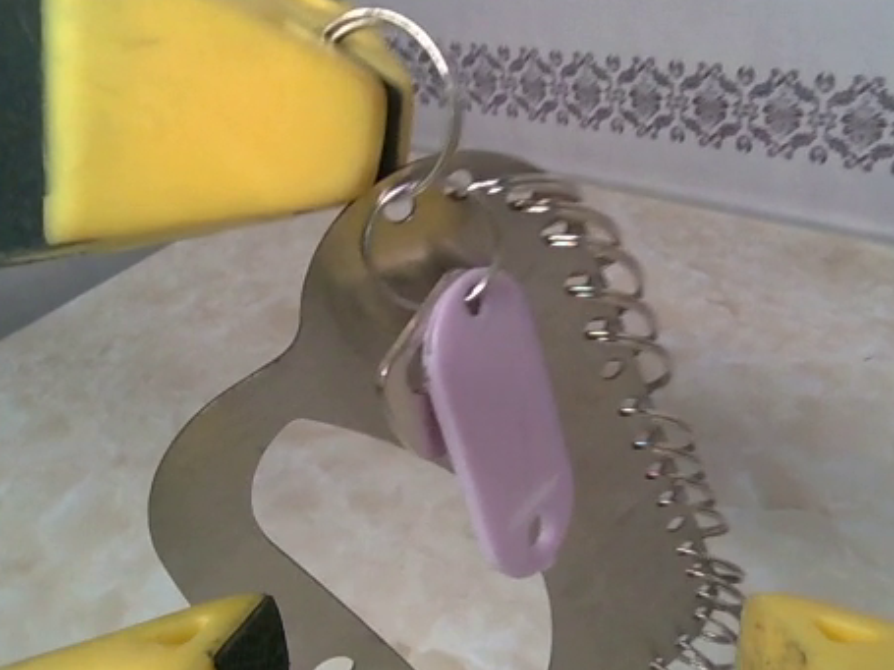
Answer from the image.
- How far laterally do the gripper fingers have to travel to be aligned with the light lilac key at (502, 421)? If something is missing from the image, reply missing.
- 0.001 metres left.
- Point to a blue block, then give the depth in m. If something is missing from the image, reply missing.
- missing
